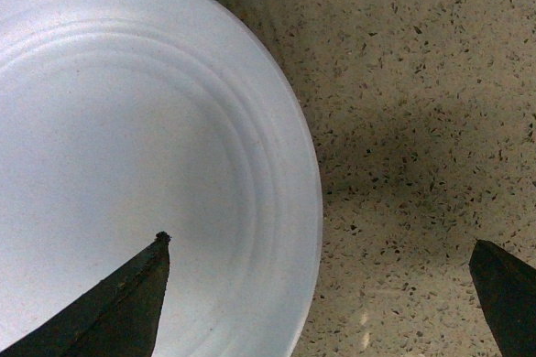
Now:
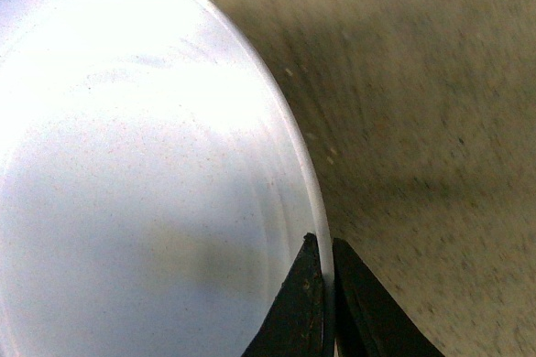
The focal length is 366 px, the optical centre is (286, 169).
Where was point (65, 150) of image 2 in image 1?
out of view
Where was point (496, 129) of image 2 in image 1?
[450, 18]
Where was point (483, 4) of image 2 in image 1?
out of view
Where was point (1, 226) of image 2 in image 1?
out of view
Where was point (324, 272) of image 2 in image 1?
on the gripper
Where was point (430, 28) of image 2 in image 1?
out of view
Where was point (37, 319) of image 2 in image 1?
out of view
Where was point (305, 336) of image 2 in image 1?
on the gripper
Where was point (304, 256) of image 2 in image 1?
on the gripper
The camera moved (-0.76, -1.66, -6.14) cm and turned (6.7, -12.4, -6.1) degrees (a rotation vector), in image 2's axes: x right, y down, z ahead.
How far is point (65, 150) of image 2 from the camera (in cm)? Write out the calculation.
In image 1: out of view, so can't triangulate
Depth by eye ≈ 15.6 cm
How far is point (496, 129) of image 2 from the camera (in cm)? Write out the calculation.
In image 1: (450, 18)
Lens distortion: small
Corrected for the turn = (450, 18) rotated by (-6.7, 12.4, 6.1) degrees = (563, 73)
Disparity in x = 563 - 496 = 67 px
Pixels from centre = 563 - 286 = 277 px
Depth = (focal length * move right - pixels from centre * move ahead) / disparity = (366 * (-0.76) - 277 * (-6.14)) / 67 = (-278.16 - (-1700.78)) / 67 = 1422.62 / 67 = 21.2 cm
